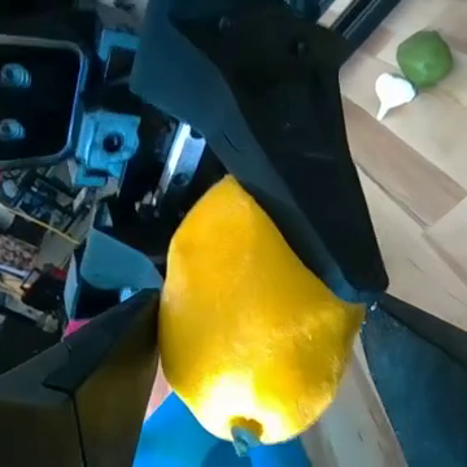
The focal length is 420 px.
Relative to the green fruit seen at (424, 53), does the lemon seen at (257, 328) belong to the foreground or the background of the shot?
the foreground
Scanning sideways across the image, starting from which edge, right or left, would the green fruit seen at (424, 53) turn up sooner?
right
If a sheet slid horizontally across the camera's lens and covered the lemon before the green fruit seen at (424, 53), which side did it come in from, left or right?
left
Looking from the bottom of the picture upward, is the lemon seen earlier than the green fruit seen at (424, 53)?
yes
